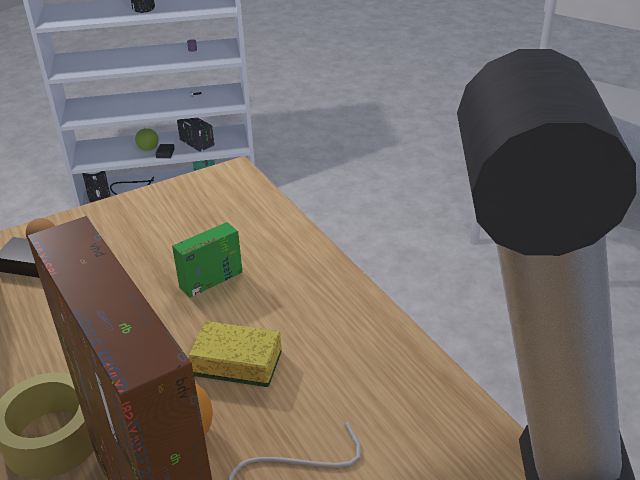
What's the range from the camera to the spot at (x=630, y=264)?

239.8 centimeters

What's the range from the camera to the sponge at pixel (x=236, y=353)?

88.2 centimeters

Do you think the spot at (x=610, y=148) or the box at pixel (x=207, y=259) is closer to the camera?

The spot at (x=610, y=148)

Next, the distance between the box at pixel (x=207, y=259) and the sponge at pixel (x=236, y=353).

16.7 centimeters

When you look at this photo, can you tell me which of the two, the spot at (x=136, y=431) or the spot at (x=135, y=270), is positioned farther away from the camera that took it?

The spot at (x=135, y=270)

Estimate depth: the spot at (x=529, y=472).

66.0 centimeters

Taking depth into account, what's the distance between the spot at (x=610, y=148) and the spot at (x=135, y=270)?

78.0 centimeters

